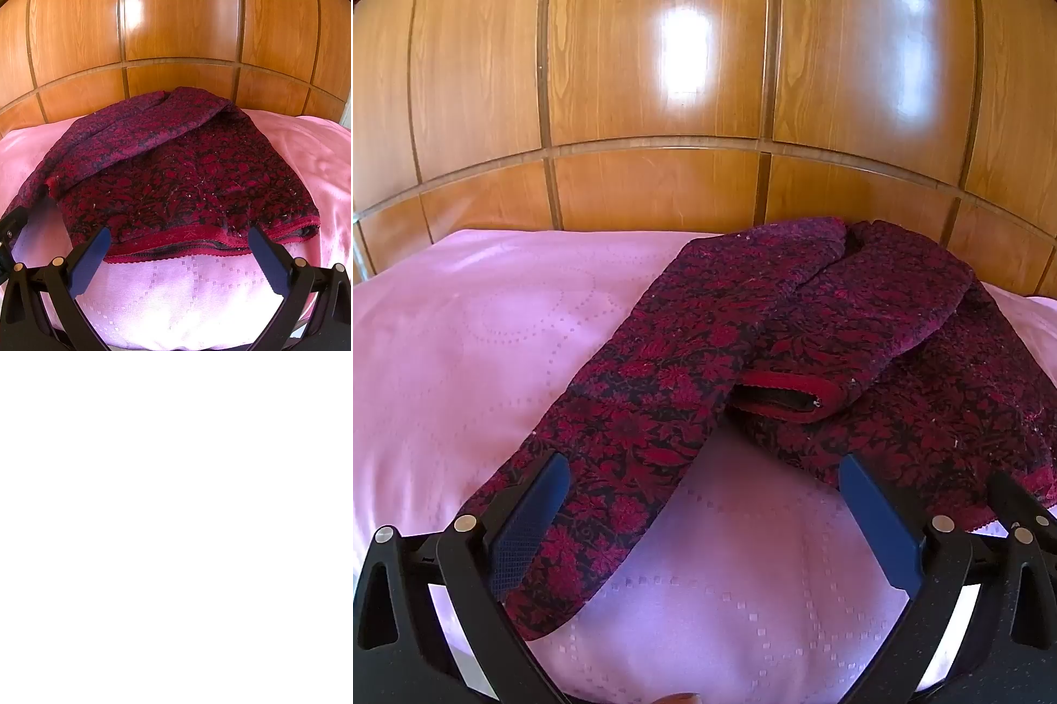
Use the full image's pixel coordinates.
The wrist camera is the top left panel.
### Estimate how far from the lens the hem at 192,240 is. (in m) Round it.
0.12

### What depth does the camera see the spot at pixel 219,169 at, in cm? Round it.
22

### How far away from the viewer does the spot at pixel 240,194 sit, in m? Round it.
0.19

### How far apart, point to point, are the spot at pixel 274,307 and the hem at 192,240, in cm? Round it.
13

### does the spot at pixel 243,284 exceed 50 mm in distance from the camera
Yes

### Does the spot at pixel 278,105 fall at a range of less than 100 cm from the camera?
Yes

